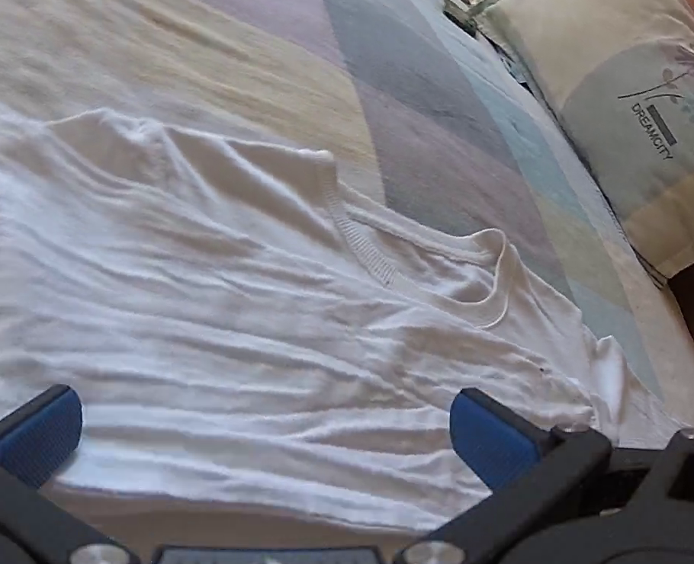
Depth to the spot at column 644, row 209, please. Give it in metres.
about 0.778 m
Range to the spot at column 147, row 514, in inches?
about 5.9 in
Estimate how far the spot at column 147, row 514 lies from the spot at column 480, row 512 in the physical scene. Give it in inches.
about 4.5 in
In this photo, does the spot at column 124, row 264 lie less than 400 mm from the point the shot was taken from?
yep
